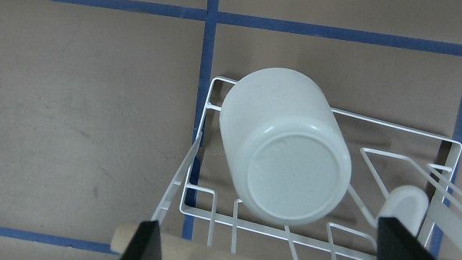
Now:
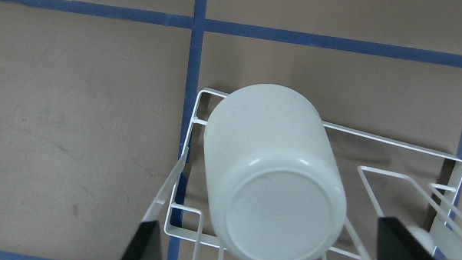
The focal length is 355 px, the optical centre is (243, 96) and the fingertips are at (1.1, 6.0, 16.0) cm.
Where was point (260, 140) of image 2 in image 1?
[274, 111]
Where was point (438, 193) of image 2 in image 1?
[436, 172]
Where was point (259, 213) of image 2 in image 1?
[275, 173]
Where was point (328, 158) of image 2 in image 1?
[334, 126]
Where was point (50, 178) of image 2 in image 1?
[72, 162]
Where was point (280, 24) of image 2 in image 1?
[287, 16]
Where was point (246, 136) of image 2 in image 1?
[262, 108]
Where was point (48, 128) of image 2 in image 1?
[71, 115]
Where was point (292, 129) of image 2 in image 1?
[303, 103]
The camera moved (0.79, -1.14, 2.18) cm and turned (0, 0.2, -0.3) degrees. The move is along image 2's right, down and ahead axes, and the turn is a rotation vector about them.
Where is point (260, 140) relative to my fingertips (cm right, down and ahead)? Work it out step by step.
Same point in image 1: (274, 111)
Lens distortion: small
With the camera's turn undone = (274, 111) rotated by (0, -0.2, 0.3) degrees = (273, 111)
Shift in y = 111 - 140 = -29 px
Pixels from centre = 111 - 96 = 15 px
Depth = (focal length * move down - pixels from centre * move ahead) / shift = (355 * (-1.14) - 15 * 2.18) / (-29) = (-404.7 - 32.7) / (-29) = -437.4 / (-29) = 15.1 cm
Right of the camera = (x - centre x) * depth / focal length = (260 - 243) * 15.1 / 355 = 0.7 cm
Down from the camera = (y - centre y) * depth / focal length = (140 - 96) * 15.1 / 355 = 1.9 cm
From the fingertips = (right, down, depth) - fingertips = (0.7, 1.9, 15.1) - (1.1, 6.0, 16.0) = (-0.4, -4.1, -0.9) cm
Between the fingers? no
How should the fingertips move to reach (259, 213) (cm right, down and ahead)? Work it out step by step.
Same point in image 1: (275, 173)
Lens distortion: small
With the camera's turn undone = (275, 173) rotated by (0, -0.2, 0.3) degrees = (273, 173)
Shift in y = 173 - 213 = -40 px
Pixels from centre = 173 - 96 = 77 px
Depth = (focal length * move down - pixels from centre * move ahead) / shift = (355 * (-1.14) - 77 * 2.18) / (-40) = (-404.7 - 167.86) / (-40) = -572.56 / (-40) = 14.3 cm
Right of the camera = (x - centre x) * depth / focal length = (259 - 243) * 14.3 / 355 = 0.6 cm
Down from the camera = (y - centre y) * depth / focal length = (213 - 96) * 14.3 / 355 = 4.7 cm
From the fingertips = (right, down, depth) - fingertips = (0.6, 4.7, 14.3) - (1.1, 6.0, 16.0) = (-0.5, -1.3, -1.7) cm
Between the fingers? maybe
